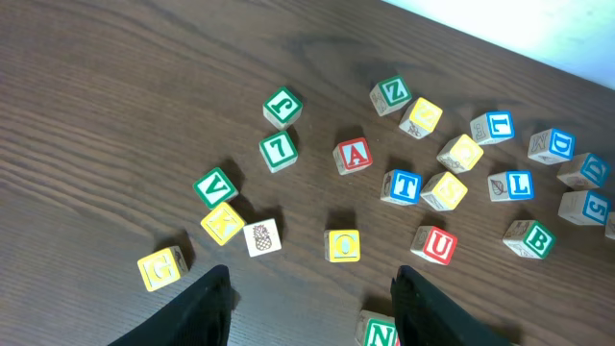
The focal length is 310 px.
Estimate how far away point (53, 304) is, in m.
0.290
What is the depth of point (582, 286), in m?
0.357
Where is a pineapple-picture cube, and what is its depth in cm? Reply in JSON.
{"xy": [261, 234], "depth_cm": 29.4}
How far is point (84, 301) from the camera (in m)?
0.293
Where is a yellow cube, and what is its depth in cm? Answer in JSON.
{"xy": [459, 155], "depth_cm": 33.3}
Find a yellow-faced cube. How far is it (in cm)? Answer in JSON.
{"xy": [223, 224], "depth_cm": 29.1}
